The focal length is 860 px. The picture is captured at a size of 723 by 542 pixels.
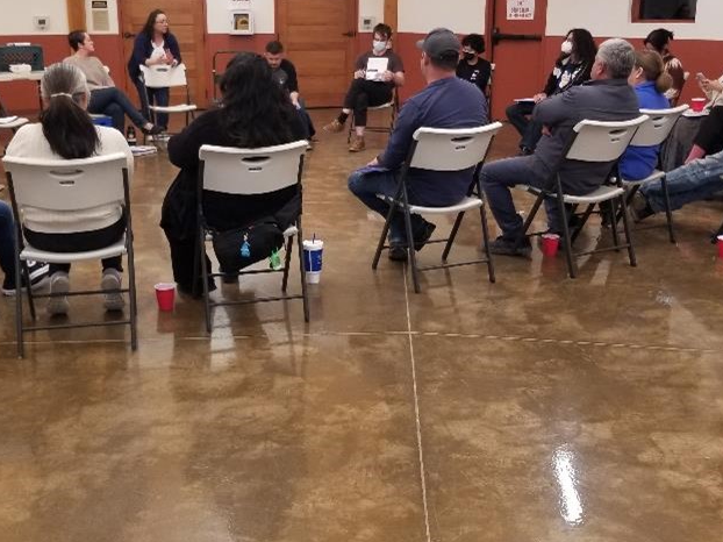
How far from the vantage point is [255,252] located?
3.68m

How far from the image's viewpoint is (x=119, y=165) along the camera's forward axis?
327 centimetres

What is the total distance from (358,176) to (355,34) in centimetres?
724

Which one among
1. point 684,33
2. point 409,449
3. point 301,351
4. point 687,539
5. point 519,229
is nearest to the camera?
point 687,539

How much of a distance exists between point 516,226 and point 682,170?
129 cm

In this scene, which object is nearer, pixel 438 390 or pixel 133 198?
pixel 438 390

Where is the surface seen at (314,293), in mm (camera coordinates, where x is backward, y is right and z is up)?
(-4175, -230, -108)

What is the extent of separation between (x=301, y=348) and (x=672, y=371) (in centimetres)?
145

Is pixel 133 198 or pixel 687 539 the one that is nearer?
pixel 687 539

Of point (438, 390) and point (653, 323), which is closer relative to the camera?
point (438, 390)

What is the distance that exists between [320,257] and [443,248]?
0.97 m

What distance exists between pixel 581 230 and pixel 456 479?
118 inches

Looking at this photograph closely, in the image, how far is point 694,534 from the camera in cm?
235

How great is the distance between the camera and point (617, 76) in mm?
4389

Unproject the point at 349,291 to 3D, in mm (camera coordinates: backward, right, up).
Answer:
(-4207, -61, -97)

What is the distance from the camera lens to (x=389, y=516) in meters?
2.41

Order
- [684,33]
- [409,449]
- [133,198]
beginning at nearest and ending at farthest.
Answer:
1. [409,449]
2. [133,198]
3. [684,33]

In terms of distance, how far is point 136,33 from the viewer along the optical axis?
10699 millimetres

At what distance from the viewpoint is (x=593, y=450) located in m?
2.77

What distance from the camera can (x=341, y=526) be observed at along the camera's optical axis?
236cm

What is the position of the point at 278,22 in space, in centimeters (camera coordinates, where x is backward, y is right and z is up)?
(-1100, -108, 323)

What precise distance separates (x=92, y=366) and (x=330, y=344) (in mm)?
950

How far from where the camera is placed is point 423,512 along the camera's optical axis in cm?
244
